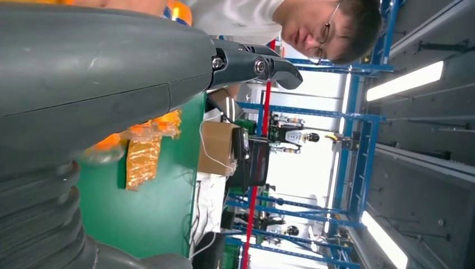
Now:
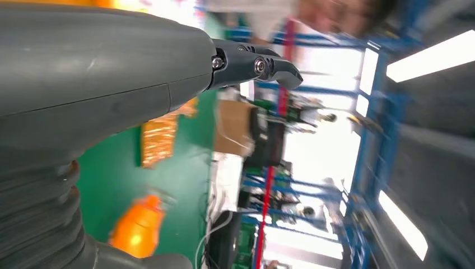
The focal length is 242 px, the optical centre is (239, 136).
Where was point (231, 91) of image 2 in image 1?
[215, 111]
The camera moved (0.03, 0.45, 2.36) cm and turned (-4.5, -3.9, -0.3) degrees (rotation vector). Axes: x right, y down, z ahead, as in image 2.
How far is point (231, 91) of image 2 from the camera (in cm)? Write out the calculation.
Same point in image 1: (215, 111)
Lens distortion: small
Corrected for the turn = (215, 111) rotated by (4.5, 3.9, 0.3) degrees = (232, 92)
Disparity in x = 232 - 231 = 1 px, too small to triangulate
Depth by eye ~ 101.5 cm
